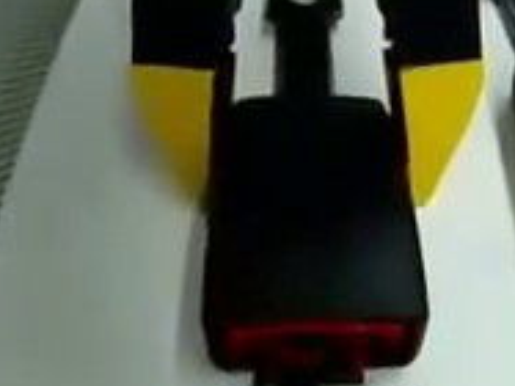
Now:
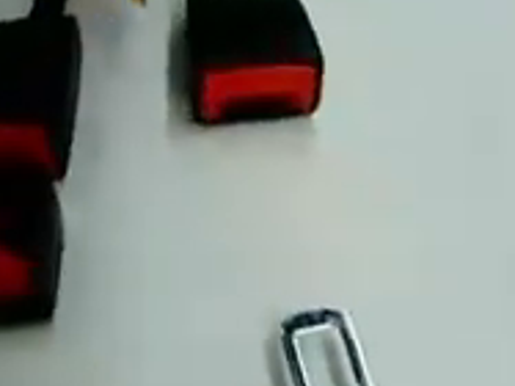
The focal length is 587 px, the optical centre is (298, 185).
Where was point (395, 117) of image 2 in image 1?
out of view
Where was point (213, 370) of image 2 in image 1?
out of view
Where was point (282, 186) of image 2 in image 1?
out of view
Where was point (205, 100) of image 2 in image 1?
out of view
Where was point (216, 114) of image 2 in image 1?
out of view
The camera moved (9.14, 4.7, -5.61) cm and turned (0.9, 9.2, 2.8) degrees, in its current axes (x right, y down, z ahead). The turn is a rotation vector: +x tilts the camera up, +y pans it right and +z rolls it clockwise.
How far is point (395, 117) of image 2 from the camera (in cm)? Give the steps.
In image 1: out of view, so can't triangulate
Depth by eye ~ 24.3 cm
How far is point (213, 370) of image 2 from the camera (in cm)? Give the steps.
In image 1: out of view, so can't triangulate
Depth by eye ~ 17.3 cm
